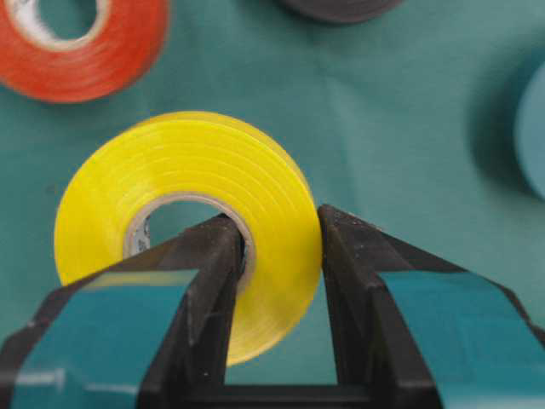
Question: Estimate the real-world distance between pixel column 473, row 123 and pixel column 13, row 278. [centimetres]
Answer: 18.2

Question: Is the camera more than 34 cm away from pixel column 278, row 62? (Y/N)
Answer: N

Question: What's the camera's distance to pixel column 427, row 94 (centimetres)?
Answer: 21.7

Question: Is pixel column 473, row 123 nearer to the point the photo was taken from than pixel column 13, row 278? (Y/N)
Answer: N

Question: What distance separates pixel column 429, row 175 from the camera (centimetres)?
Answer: 22.4

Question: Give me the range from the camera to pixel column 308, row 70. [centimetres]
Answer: 21.5

